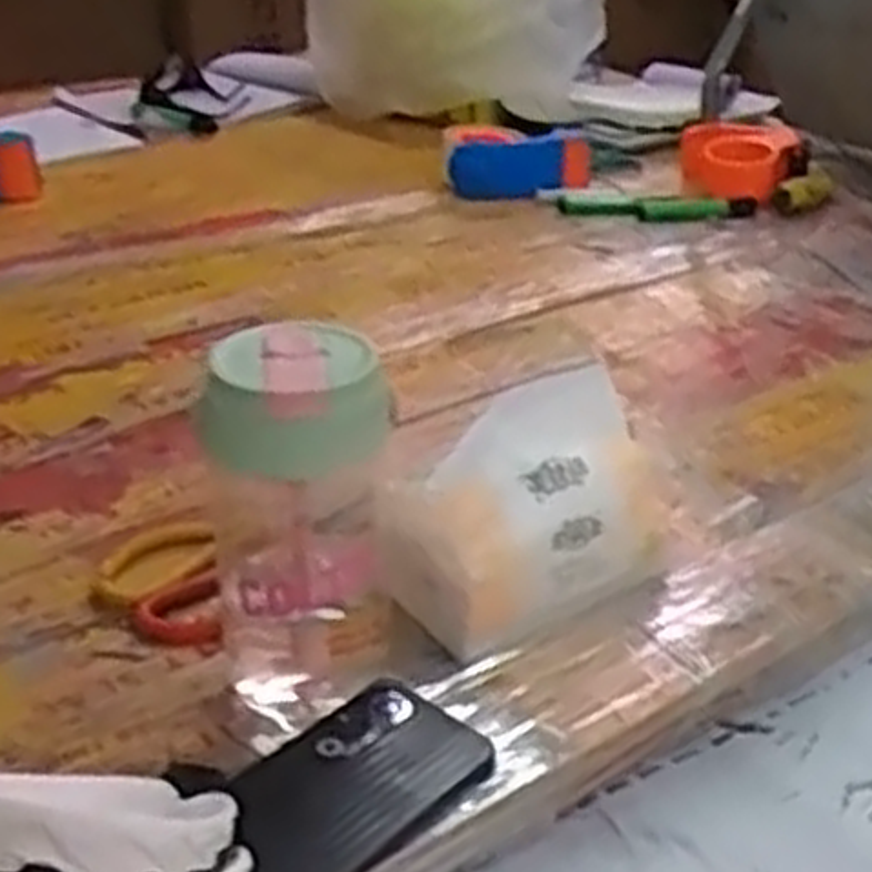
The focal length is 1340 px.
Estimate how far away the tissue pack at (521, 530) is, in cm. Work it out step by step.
Endpoints: (384, 584), (646, 454)
Actual size ~ 16.0 cm
Size in the image = sqrt((646 - 384)**2 + (584 - 454)**2) = 292 px
Distance from the camera = focal length * actual size / size in the image = 1340 * 16.0 / 292 = 73.4 cm
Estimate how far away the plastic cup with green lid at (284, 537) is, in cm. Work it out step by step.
Endpoints: (270, 321), (270, 752)
Actual size ~ 21.3 cm
Size in the image = 752 - 321 = 431 px
Distance from the camera = focal length * actual size / size in the image = 1340 * 21.3 / 431 = 66.2 cm
